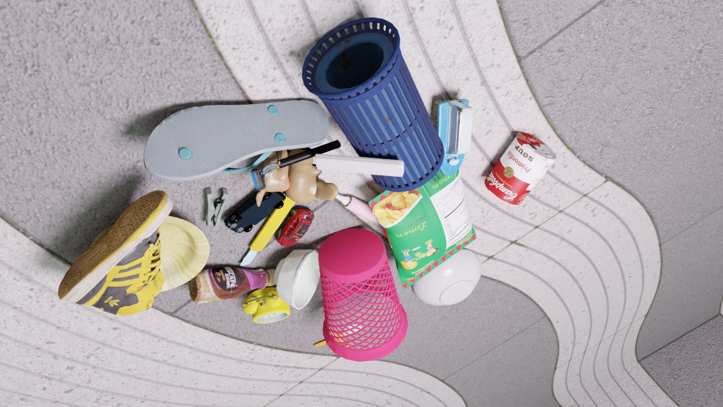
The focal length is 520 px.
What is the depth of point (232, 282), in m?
0.944
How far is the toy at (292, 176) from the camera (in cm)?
82.2
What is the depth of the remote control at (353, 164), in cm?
76.1
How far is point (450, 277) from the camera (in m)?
1.204
